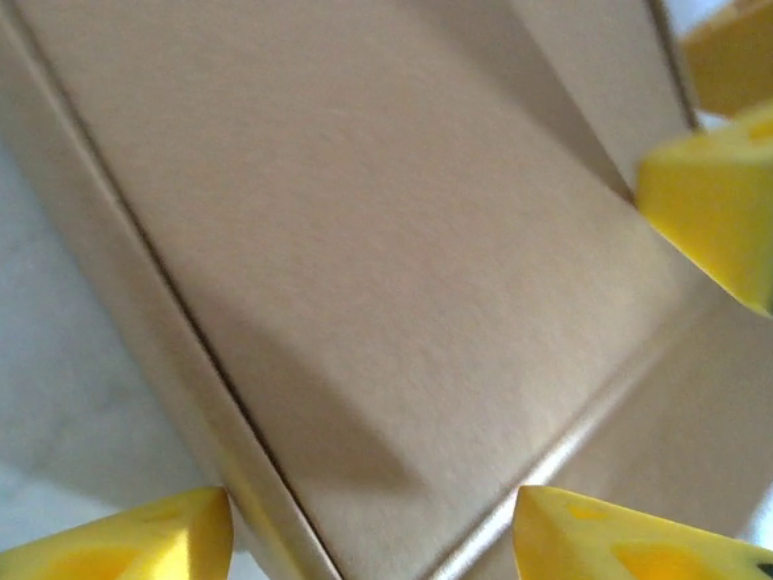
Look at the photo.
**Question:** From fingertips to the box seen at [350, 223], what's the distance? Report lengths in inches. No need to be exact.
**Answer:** 2

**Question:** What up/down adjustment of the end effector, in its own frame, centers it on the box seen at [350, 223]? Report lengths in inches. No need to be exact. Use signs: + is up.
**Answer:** 2

